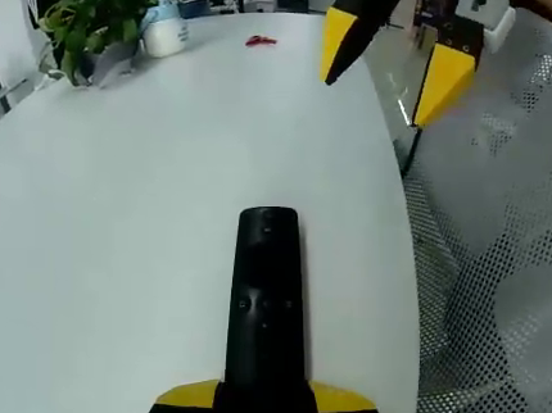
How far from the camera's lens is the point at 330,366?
12.1 centimetres

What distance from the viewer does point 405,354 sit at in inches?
4.81

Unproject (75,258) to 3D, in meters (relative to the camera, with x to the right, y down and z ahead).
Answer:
(-0.156, 0.034, 0.166)

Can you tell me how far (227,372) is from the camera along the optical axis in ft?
0.345

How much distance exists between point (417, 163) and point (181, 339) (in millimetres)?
241

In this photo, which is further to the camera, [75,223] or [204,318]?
[75,223]

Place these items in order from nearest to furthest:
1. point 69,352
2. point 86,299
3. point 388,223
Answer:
point 69,352 → point 86,299 → point 388,223

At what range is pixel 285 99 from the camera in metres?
0.324

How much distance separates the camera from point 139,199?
0.206 metres

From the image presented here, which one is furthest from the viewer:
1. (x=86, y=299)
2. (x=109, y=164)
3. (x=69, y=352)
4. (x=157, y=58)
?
(x=157, y=58)

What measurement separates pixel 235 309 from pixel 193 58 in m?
0.546

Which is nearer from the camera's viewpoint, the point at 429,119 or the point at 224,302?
the point at 429,119

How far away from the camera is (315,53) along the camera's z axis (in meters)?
0.499

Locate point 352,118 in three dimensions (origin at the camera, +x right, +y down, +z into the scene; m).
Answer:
(0.087, -0.103, 0.293)

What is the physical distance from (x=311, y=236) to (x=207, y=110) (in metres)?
0.216

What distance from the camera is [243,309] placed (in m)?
0.124

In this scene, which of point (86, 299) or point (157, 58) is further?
point (157, 58)

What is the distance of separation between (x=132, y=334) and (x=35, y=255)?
138mm

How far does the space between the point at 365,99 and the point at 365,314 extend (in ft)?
0.965

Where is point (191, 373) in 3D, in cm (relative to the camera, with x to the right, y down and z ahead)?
(-4.4, 8.6, 11.7)

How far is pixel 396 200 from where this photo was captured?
7.98 inches

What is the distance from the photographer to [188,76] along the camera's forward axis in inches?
16.13
